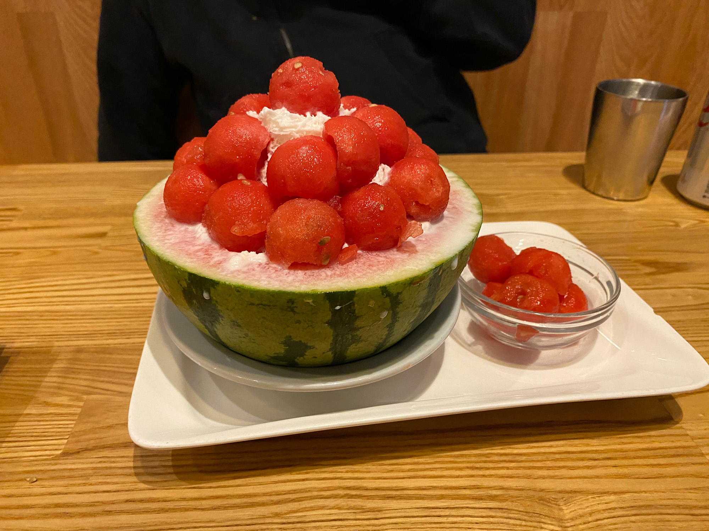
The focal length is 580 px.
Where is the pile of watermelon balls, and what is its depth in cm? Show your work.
Position in the image: (307, 175)
Edge pixels: (169, 175), (446, 177)
Size in the image = sqrt((446 - 169)^2 + (177 - 175)^2) = 277 px
True size ≈ 15.0 cm
Depth = focal length * true size / size in the image = 580 * 15.0 / 277 = 31.4 cm
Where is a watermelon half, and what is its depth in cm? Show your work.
Position in the image: (306, 296)
Edge pixels: (161, 287), (456, 279)
Size in the image = sqrt((456 - 161)^2 + (287 - 279)^2) = 295 px
True size ≈ 15.7 cm
Depth = focal length * true size / size in the image = 580 * 15.7 / 295 = 30.9 cm
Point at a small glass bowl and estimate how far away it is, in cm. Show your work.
Position in the image: (537, 321)
Edge pixels: (470, 315), (619, 280)
Size in the image = sqrt((619 - 470)^2 + (315 - 280)^2) = 153 px
True size ≈ 10.4 cm
Depth = focal length * true size / size in the image = 580 * 10.4 / 153 = 39.4 cm
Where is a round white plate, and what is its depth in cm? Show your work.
Position in the image: (311, 375)
Edge pixels: (188, 356), (441, 343)
Size in the image = sqrt((441 - 188)^2 + (356 - 343)^2) = 253 px
True size ≈ 14.6 cm
Depth = focal length * true size / size in the image = 580 * 14.6 / 253 = 33.5 cm
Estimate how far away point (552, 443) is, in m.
0.331
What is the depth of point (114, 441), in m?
0.331
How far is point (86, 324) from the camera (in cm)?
42.8
